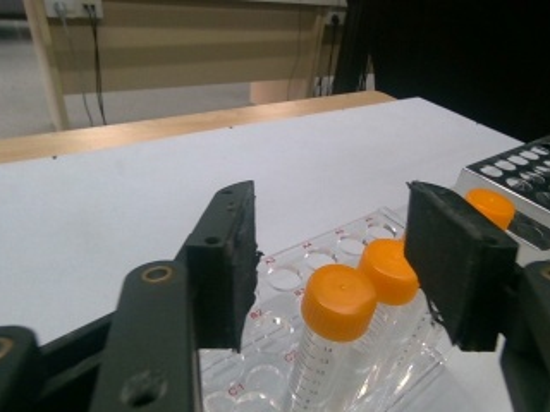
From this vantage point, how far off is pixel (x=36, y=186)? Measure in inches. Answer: 13.3 inches
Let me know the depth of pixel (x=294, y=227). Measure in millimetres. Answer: 326 millimetres
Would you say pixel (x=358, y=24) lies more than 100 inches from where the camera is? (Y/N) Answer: N
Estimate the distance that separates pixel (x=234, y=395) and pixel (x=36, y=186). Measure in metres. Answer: 0.297 metres
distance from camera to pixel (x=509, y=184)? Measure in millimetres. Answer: 276 millimetres
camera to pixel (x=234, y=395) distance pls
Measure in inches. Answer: 5.2 inches
